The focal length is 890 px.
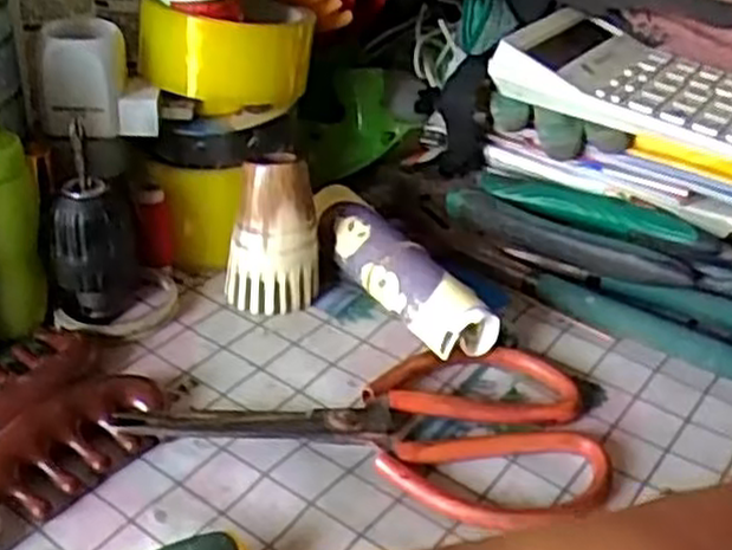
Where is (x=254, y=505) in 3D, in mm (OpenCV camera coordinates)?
(-44, 91, 353)

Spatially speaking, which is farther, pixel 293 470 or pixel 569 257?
pixel 569 257

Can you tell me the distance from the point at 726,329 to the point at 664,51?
21.0cm

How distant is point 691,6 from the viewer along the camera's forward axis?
1.851 ft

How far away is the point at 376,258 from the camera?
0.445 meters

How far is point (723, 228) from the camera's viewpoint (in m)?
0.495

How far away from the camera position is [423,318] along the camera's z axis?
0.418 m

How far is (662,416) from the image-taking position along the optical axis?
414 millimetres

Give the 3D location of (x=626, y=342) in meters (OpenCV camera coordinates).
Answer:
(0.132, 0.034, 0.456)

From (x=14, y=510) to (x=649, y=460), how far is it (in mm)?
262

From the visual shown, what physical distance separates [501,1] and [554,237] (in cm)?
20.1

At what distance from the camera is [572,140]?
52.7 cm

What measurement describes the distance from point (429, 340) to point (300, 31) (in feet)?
0.557

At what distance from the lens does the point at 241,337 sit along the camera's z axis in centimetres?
44.5

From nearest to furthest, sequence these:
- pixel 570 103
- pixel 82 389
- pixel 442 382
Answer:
pixel 82 389
pixel 442 382
pixel 570 103

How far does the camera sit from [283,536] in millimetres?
341

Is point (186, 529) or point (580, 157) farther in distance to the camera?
point (580, 157)

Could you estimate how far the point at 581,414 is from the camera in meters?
0.404

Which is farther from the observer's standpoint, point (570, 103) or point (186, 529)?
point (570, 103)

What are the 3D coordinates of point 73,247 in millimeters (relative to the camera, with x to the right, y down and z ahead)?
(-136, -13, 410)

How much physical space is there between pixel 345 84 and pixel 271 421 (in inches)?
9.08

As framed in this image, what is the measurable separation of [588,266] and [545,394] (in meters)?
0.080

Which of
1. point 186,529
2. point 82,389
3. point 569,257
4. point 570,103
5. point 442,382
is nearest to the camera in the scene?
point 186,529
